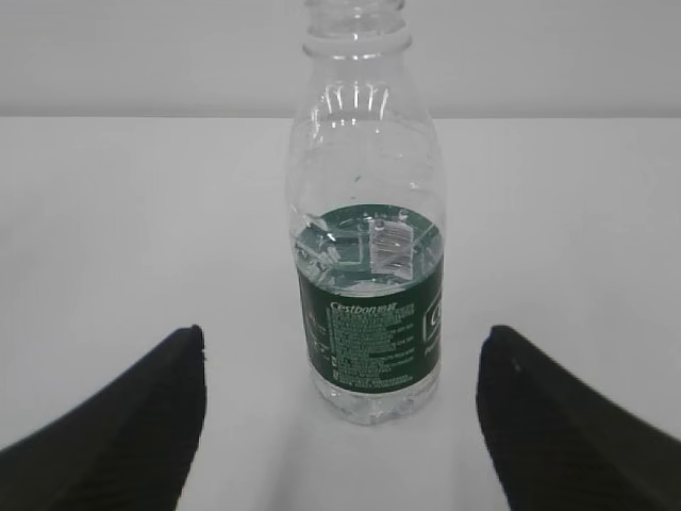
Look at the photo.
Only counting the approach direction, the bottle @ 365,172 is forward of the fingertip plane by 6.6 centimeters.
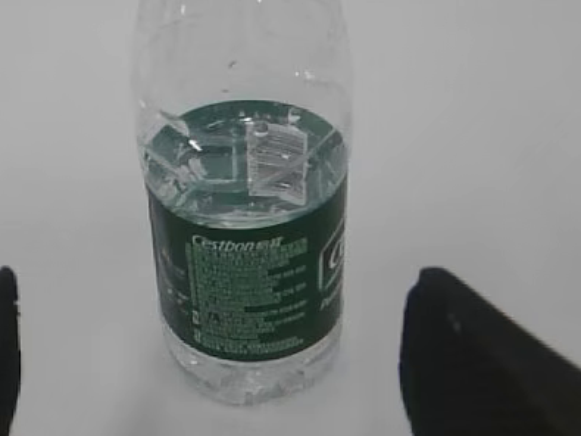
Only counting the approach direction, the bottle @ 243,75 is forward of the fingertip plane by 6.5 centimeters.
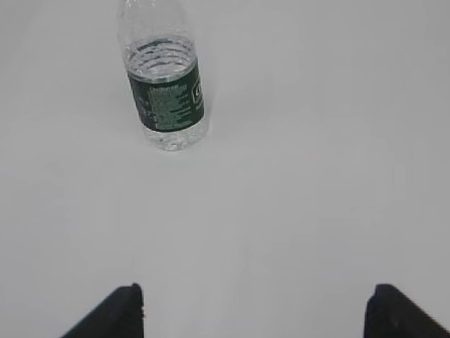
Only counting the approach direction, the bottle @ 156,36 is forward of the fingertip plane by 29.7 centimeters.
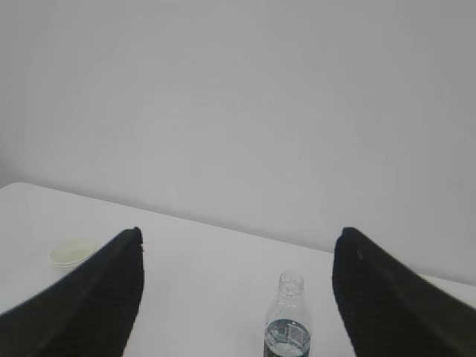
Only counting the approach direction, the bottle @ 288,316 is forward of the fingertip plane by 22.7 centimeters.
